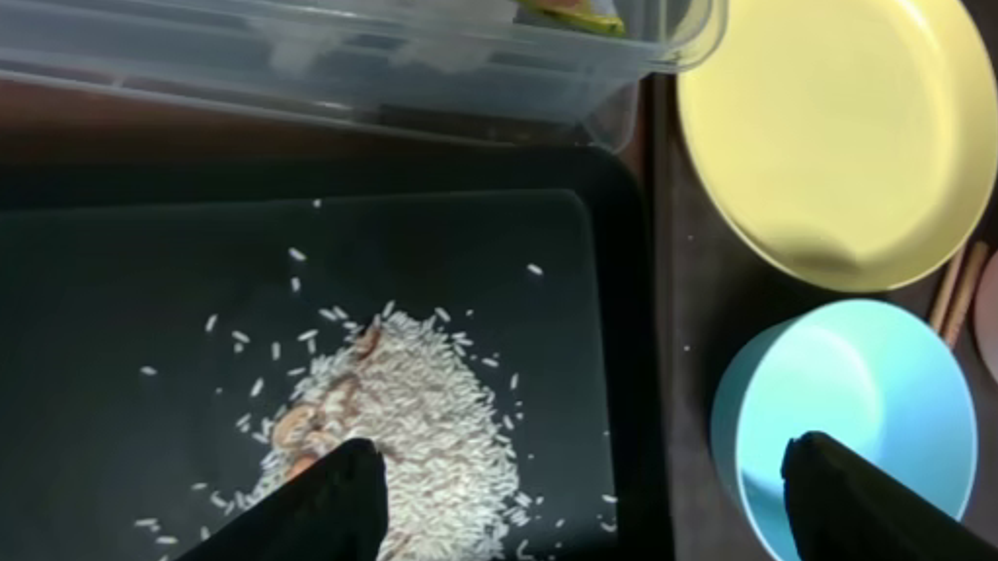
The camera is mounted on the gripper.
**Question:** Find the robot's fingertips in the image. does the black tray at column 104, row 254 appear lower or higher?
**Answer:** Higher.

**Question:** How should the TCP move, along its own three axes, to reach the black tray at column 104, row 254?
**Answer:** 17.5 centimetres to the left, 3.3 centimetres down and 13.5 centimetres forward.

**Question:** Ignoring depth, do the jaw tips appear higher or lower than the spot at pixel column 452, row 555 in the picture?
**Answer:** Higher.

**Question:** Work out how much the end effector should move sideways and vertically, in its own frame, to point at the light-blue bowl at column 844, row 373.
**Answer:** 12.6 centimetres to the right and 11.3 centimetres down.

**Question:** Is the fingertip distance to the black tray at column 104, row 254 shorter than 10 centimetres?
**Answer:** No.

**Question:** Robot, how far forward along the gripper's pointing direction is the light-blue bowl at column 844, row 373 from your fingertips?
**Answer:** 17.1 centimetres.

